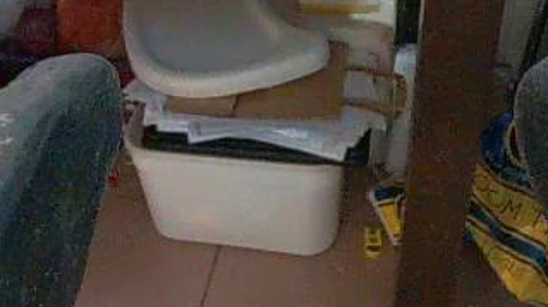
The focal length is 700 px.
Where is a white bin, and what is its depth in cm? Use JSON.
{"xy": [256, 204], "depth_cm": 100.5}
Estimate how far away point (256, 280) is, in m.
1.040
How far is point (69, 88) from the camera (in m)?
0.084
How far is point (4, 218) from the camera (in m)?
0.063
